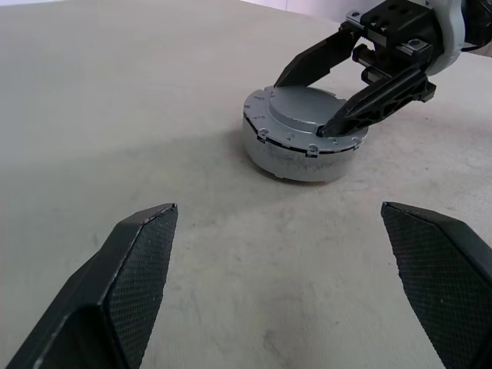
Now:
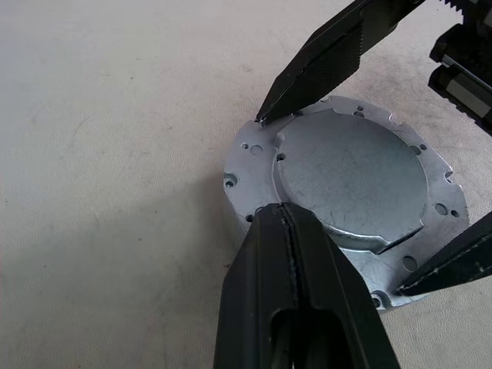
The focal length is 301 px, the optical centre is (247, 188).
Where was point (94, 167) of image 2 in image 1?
[180, 123]
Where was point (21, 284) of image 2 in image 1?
[145, 157]
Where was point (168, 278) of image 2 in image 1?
[215, 163]
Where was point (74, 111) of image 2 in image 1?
[170, 103]
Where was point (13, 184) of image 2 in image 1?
[140, 126]
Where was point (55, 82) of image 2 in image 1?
[160, 92]
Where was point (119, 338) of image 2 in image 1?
[190, 178]
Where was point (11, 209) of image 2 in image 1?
[139, 134]
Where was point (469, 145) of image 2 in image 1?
[395, 133]
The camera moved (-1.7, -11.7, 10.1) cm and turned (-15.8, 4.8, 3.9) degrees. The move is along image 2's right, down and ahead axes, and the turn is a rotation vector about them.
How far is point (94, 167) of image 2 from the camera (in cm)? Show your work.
In image 1: (180, 123)
Lens distortion: small
Corrected for the turn = (180, 123) rotated by (15.8, -4.8, -3.9) degrees = (136, 32)
Shift in y = 32 - 167 = -135 px
Pixels from centre = 32 - 188 = -156 px
Depth = (focal length × move down - pixels from centre × move ahead) / shift = (301 × (-11.7) - (-156) × 10.1) / (-135) = (-3521.7 - (-1575.6)) / (-135) = -1946.1 / (-135) = 14.4 cm
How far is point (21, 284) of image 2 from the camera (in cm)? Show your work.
In image 1: (145, 157)
Lens distortion: too large to triangulate
Depth by eye ≈ 11.2 cm
